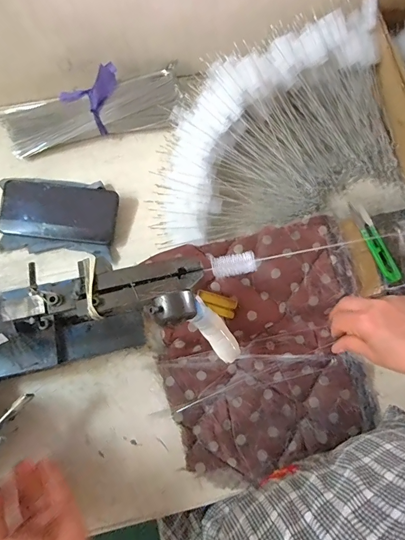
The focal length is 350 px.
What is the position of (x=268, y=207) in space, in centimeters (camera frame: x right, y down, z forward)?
(9.4, -8.7, 48.5)

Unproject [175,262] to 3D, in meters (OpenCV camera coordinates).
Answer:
(-0.024, -0.007, 0.321)

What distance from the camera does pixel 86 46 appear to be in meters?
0.493

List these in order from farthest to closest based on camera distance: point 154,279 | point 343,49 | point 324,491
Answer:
point 343,49
point 154,279
point 324,491

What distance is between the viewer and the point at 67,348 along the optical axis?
41.6 cm

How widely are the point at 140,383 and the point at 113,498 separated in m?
0.133

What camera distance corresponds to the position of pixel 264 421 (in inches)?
16.69

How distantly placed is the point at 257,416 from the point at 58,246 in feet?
1.153

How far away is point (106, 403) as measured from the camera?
44.7 cm

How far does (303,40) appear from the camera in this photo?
0.473 m

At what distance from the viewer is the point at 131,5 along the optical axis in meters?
0.454

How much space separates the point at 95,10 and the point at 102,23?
19mm

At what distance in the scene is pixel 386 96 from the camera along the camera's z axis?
0.501 m

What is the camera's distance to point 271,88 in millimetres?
479

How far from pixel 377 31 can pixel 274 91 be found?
16.6cm

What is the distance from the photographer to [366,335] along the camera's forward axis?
344 mm

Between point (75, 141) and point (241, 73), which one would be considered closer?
point (241, 73)

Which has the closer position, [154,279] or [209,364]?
[154,279]

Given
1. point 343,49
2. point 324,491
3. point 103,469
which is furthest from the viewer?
point 343,49

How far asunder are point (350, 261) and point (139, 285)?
271 millimetres

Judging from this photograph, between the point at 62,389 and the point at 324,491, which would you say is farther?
the point at 62,389

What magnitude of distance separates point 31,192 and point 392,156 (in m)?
0.529

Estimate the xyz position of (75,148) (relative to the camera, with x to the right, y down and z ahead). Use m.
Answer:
(-0.194, -0.186, 0.540)
